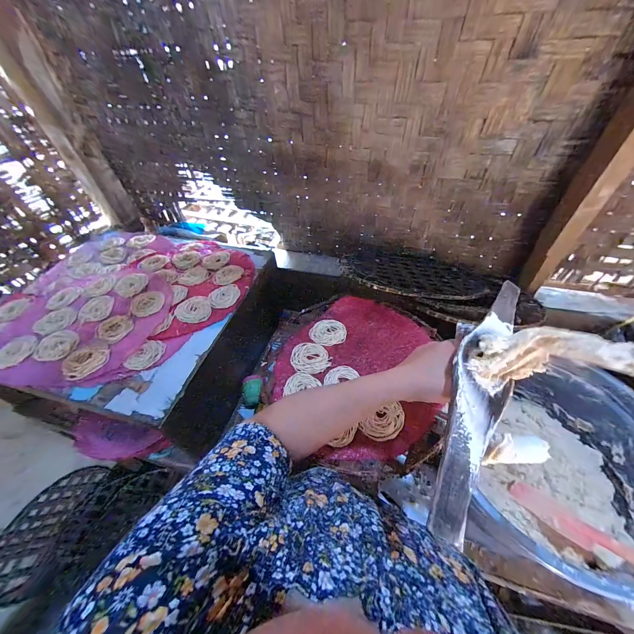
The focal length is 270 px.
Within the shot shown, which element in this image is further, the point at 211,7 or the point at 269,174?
the point at 269,174

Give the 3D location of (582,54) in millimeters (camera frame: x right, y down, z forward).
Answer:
(480, -474, 484)

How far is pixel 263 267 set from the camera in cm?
73.5

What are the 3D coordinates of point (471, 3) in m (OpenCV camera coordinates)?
(0.275, -0.557, 0.476)

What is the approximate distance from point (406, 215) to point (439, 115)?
24.9 centimetres

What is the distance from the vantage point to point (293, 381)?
51.9cm

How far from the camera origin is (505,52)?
1.667 ft

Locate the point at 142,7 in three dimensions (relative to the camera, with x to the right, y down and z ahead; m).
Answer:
(-0.394, -0.698, 0.605)

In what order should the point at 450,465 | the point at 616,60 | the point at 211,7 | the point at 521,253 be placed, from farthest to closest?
the point at 521,253
the point at 211,7
the point at 616,60
the point at 450,465

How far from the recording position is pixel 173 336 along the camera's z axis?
1.866ft

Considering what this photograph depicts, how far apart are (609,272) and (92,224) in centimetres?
176.1

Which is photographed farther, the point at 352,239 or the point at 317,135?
the point at 352,239

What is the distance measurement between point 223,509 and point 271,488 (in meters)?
0.06

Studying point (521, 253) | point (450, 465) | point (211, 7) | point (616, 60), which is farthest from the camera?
point (521, 253)

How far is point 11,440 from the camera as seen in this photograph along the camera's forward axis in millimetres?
768

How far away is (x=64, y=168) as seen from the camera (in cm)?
90.4

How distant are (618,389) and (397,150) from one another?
28.12 inches

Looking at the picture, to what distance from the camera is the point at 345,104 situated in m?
0.64

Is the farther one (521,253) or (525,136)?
(521,253)

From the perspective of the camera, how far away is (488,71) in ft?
1.74

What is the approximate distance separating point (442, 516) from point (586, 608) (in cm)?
56.2

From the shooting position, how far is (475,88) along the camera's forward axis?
1.816 feet

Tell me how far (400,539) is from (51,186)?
131.8cm
